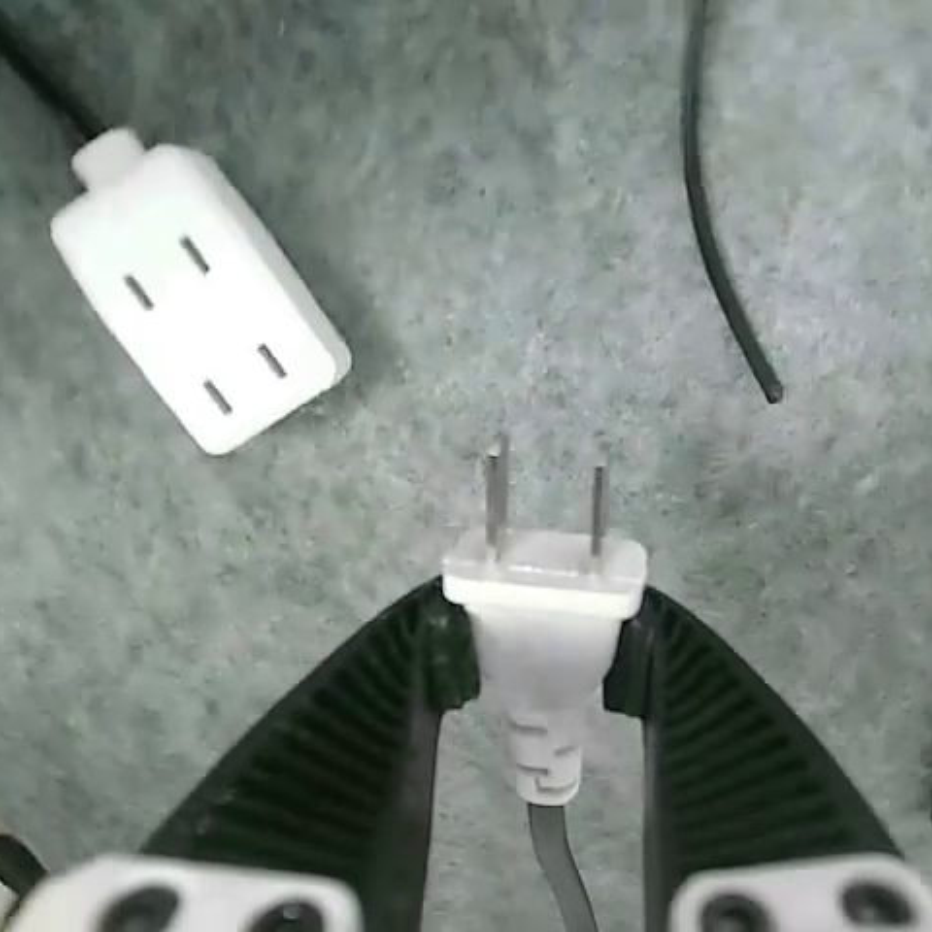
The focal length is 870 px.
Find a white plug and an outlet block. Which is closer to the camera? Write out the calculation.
White plug: at (542, 579), depth ≈ 12.2 cm
Outlet block: at (200, 292), depth ≈ 15.8 cm
Depths: 12.2 < 15.8
Answer: white plug
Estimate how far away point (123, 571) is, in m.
0.191
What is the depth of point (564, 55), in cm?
17.0
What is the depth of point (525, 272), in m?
0.181
